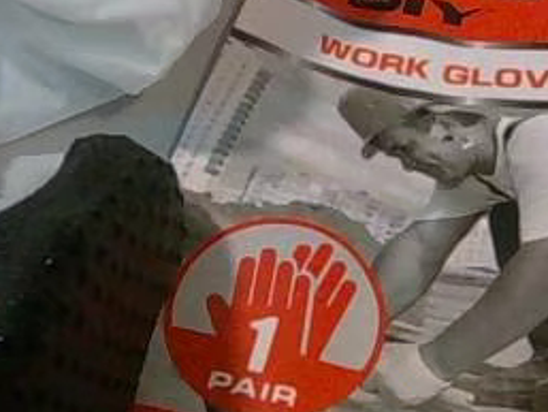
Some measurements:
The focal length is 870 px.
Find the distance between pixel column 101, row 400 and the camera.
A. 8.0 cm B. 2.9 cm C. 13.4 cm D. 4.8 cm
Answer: A.
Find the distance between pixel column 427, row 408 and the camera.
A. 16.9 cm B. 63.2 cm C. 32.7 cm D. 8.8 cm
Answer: D.
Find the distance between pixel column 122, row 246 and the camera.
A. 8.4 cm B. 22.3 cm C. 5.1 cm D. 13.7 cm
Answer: A.
